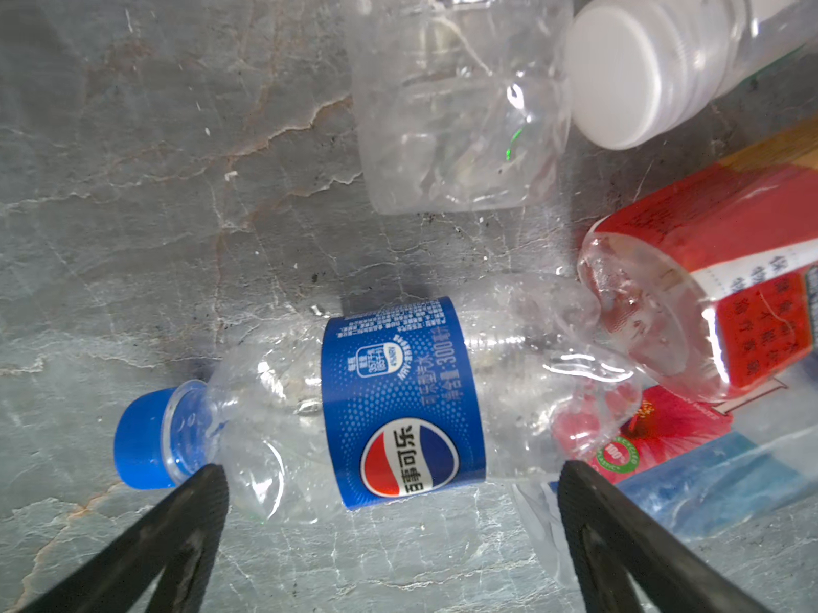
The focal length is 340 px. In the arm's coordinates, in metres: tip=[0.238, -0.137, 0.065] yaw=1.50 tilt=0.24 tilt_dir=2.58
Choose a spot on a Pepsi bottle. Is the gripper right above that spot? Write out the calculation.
Pepsi bottle: at (362, 409)
Spot straight below the gripper: (392, 489)
Gap right in the image ~ -0.008 m
Gap up in the image ~ 0.023 m
Image right, in the arm's axes = (cos(yaw), sin(yaw)) = (cos(1.50), sin(1.50)) = (0.071, 0.997)
Image up, in the arm's axes = (-sin(yaw), cos(yaw)) = (-0.997, 0.071)
Move = gap right * image right + gap up * image up = -0.008 * (0.071, 0.997) + 0.023 * (-0.997, 0.071) = (-0.023, -0.006) m
Goal = tip + move = (0.238, -0.137) + (-0.023, -0.006) = (0.215, -0.143) m
Length of the move = sqrt((-0.023)**2 + (-0.006)**2) = 0.024 m
Lined up (within 0.02 m)? 0.024 >= 0.02, so no
